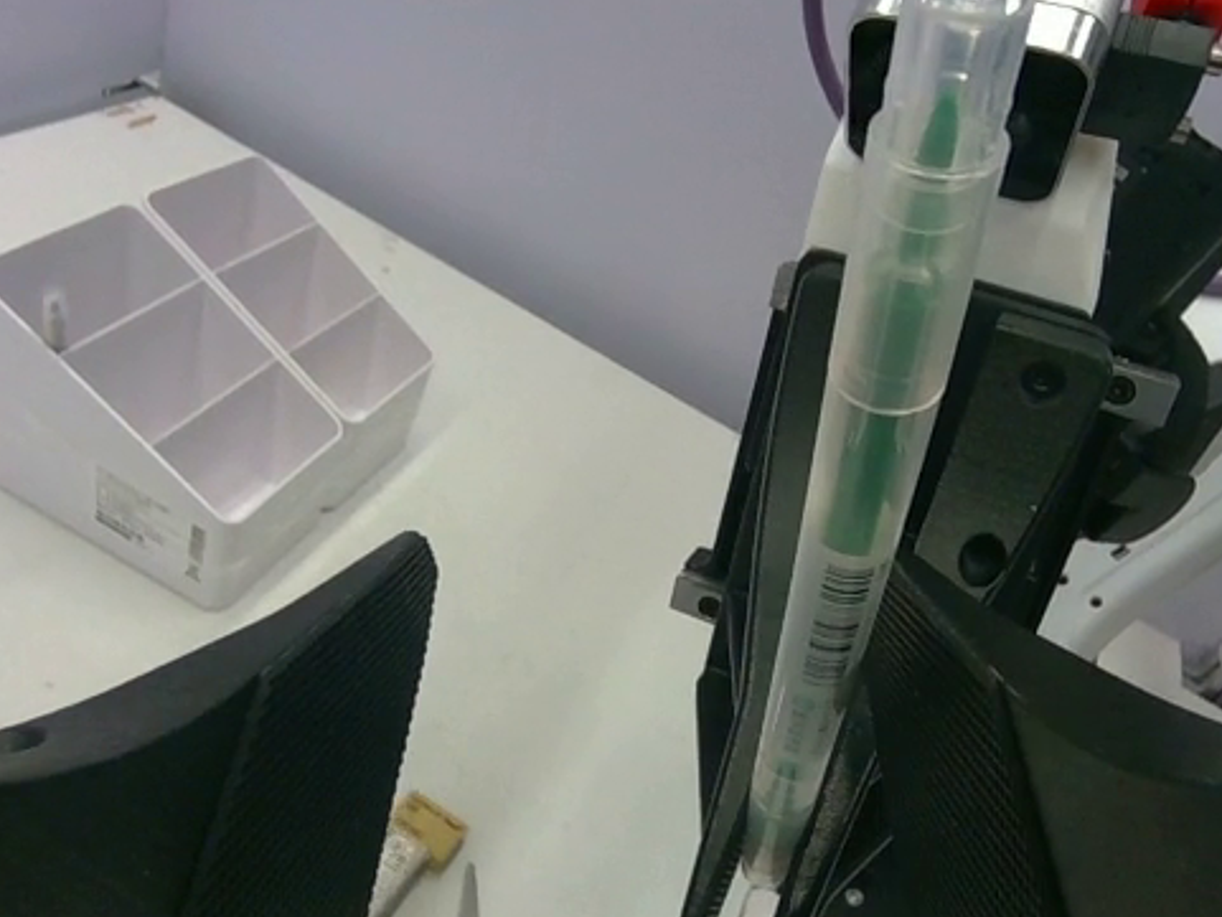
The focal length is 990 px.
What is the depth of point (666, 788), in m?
0.529
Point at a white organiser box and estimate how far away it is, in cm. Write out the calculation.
Location: (199, 374)
Endpoints: (30, 501), (328, 236)
Apparent size = √((328 − 30)² + (501 − 236)²) = 399 px
True size ≈ 21.4 cm
Depth = focal length × true size / apparent size = 990 × 21.4 / 399 = 53.1 cm
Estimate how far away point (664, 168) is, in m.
0.758
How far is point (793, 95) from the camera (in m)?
0.698
